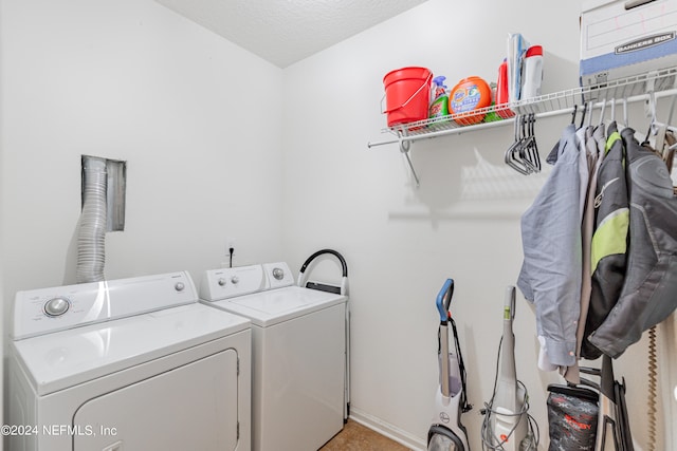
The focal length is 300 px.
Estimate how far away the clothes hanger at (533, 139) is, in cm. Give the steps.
Edges: (530, 114), (537, 172)
Real size ≈ 27.3 cm
Size in pixels = √((537 - 530)² + (172 - 114)²) = 58 px
Depth = focal length × real size / size in pixels = 300 × 27.3 / 58 = 141.2 cm
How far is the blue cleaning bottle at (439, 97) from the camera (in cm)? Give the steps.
Edges: (438, 75), (438, 118)
Real size ≈ 22.6 cm
Size in pixels = 118 - 75 = 43 px
Depth = focal length × real size / size in pixels = 300 × 22.6 / 43 = 157.7 cm
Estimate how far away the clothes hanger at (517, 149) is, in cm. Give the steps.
Edges: (518, 115), (524, 175)
Real size ≈ 26.1 cm
Size in pixels = √((524 - 518)² + (175 - 115)²) = 60 px
Depth = focal length × real size / size in pixels = 300 × 26.1 / 60 = 130.5 cm
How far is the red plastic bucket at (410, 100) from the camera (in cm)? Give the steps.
Edges: (407, 66), (407, 123)
Real size ≈ 29.4 cm
Size in pixels = 123 - 66 = 57 px
Depth = focal length × real size / size in pixels = 300 × 29.4 / 57 = 154.7 cm
